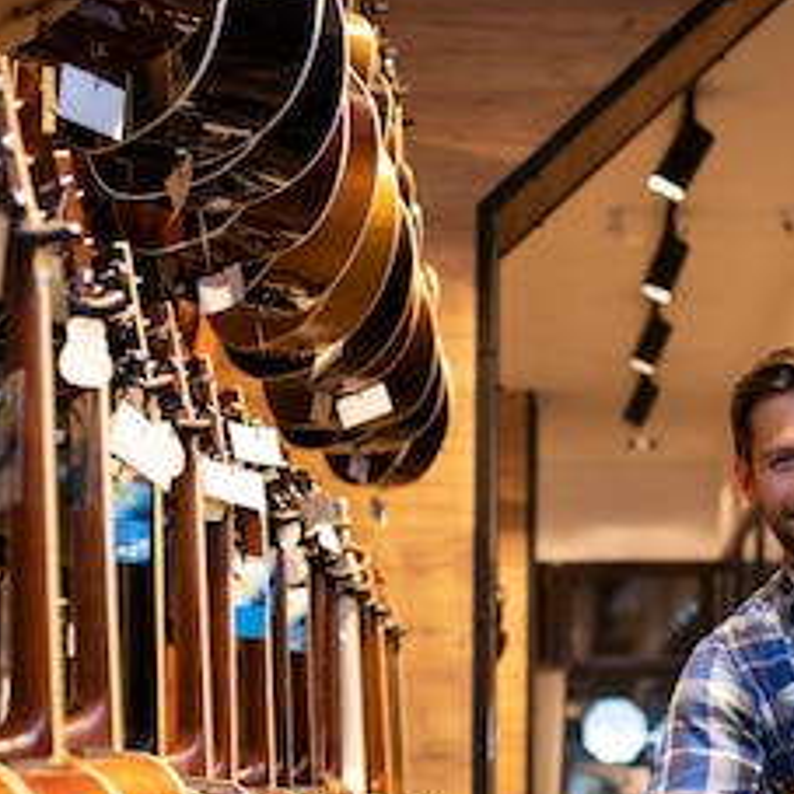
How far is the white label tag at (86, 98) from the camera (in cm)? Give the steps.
Edge pixels: (59, 66), (122, 138)
Actual size ≈ 8.6 cm
Apparent size = sqrt((122 - 59)^2 + (138 - 66)^2) = 96 px
Focal length ≈ 2080 px
Distance from the camera = focal length * actual size / apparent size = 2080 * 8.6 / 96 = 186.3 cm
